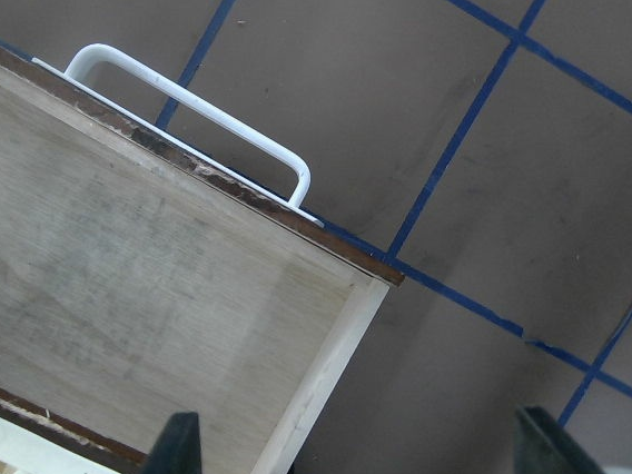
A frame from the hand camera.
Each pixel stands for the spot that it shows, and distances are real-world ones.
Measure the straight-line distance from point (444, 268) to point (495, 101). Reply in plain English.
In the real scene, point (444, 268) and point (495, 101) are separated by 16.0 centimetres, point to point.
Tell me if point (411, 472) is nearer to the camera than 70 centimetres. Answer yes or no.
yes
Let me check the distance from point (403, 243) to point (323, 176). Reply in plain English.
A string stretched from point (403, 243) to point (323, 176) would measure 9.8 centimetres.
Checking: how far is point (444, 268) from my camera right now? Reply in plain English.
From the viewpoint of this photo, point (444, 268) is 48.9 centimetres away.
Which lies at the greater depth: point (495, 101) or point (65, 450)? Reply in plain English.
As for point (495, 101) and point (65, 450), the farther away is point (495, 101).
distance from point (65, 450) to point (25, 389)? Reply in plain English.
As the crow flies, point (65, 450) to point (25, 389) is 10.5 centimetres.
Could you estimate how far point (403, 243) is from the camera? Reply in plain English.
Point (403, 243) is at a depth of 48.4 centimetres.
